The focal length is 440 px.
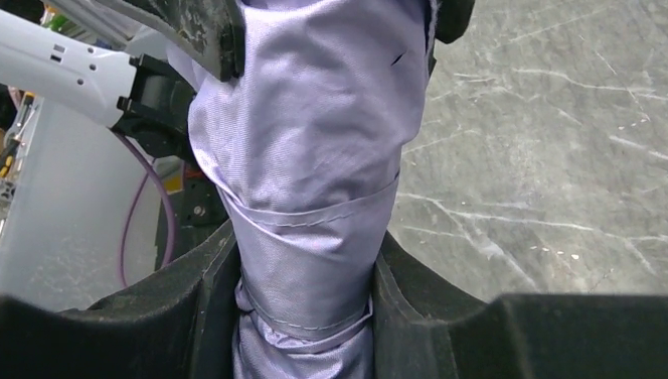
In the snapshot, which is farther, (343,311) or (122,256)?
(122,256)

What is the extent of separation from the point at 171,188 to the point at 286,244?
51.4 cm

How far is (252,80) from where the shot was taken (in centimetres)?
8.0

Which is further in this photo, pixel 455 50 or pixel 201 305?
pixel 455 50

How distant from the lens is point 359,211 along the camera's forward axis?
0.095 metres

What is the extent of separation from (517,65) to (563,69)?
1.57 inches

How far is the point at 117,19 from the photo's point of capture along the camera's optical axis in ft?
2.294

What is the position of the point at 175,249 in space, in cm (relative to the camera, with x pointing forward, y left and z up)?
(52.4, 19.1, -7.2)

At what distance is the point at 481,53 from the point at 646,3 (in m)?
0.140

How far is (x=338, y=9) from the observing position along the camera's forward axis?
3.05 inches

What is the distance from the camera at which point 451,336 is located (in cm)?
4.5

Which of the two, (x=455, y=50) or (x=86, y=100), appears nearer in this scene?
(x=86, y=100)

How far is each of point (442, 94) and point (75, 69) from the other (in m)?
0.346

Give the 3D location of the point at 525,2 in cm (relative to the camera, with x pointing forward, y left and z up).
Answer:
(42.5, -19.0, 18.5)

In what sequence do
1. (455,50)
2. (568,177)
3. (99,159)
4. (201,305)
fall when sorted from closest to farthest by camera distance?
(201,305), (568,177), (455,50), (99,159)

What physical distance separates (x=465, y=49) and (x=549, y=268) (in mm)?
227

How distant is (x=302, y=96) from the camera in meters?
0.082

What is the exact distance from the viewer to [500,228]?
0.370 meters

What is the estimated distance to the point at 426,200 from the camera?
1.338 ft

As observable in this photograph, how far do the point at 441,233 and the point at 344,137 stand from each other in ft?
1.053

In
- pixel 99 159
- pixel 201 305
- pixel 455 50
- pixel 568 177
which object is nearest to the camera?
pixel 201 305

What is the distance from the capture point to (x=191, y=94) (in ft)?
1.459

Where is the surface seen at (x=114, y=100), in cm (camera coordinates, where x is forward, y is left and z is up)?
(39.9, 20.6, 8.3)
